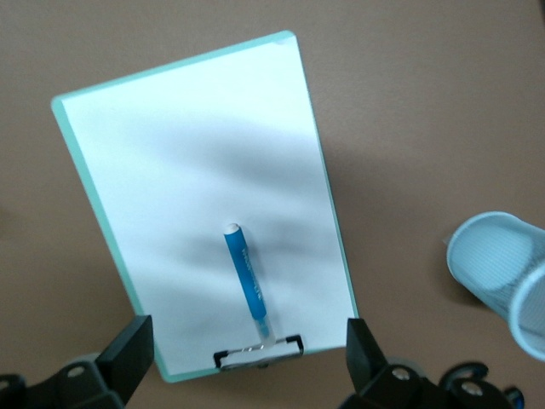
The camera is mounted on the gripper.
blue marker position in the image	(249, 285)
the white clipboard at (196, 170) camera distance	30 centimeters.
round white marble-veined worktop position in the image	No round white marble-veined worktop visible.
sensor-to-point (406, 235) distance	32 centimeters.
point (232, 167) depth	30 centimeters.
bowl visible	0.
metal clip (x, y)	(260, 351)
